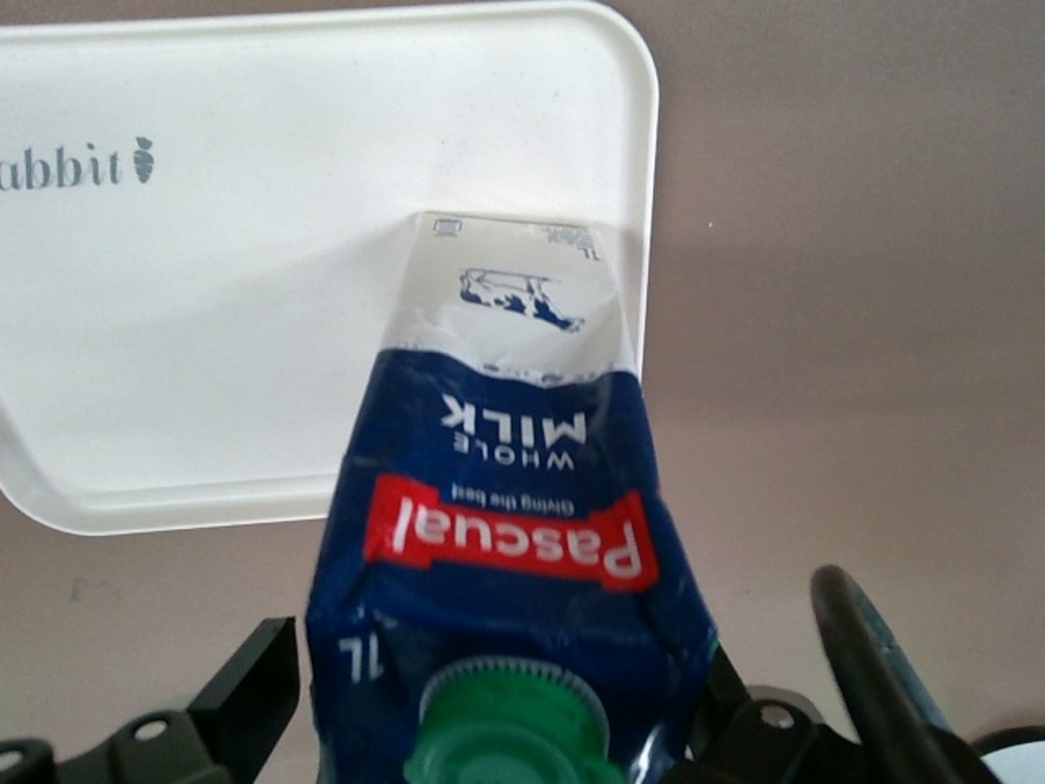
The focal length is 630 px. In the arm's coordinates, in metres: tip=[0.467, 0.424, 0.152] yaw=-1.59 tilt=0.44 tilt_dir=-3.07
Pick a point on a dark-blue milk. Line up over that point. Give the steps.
Dark-blue milk: pixel (506, 507)
Where the gripper would land: (484, 349)
Gap right in the image: about 0.006 m
Gap up in the image: about 0.048 m (measured parallel to the ground, though from here the point appears below the landing spot)
Image right, in the arm's axes = (cos(yaw), sin(yaw)) = (cos(-1.59), sin(-1.59)) = (-0.019, -1.000)
Image up, in the arm's axes = (-sin(yaw), cos(yaw)) = (1.000, -0.019)
Move = gap right * image right + gap up * image up = 0.006 * (-0.019, -1.000) + 0.048 * (1.000, -0.019) = (0.048, -0.007) m
Goal = tip + move = (0.467, 0.424) + (0.048, -0.007) = (0.515, 0.417) m
Distance to move = sqrt(0.048^2 + (-0.007)^2) = 0.049 m
Lined up before moving (within 0.02 m)? 0.049 >= 0.02, so no
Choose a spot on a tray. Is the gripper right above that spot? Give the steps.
Tray: pixel (196, 327)
Where the gripper would land: (484, 349)
Gap right in the image: about -0.126 m
Gap up in the image: about 0.018 m
Image right, in the arm's axes = (cos(yaw), sin(yaw)) = (cos(-1.59), sin(-1.59)) = (-0.019, -1.000)
Image up, in the arm's axes = (-sin(yaw), cos(yaw)) = (1.000, -0.019)
Move = gap right * image right + gap up * image up = -0.126 * (-0.019, -1.000) + 0.018 * (1.000, -0.019) = (0.020, 0.126) m
Goal = tip + move = (0.467, 0.424) + (0.020, 0.126) = (0.487, 0.550) m
Distance to move = sqrt(0.020^2 + 0.126^2) = 0.128 m
Lined up (within 0.02 m)? 0.128 >= 0.02, so no
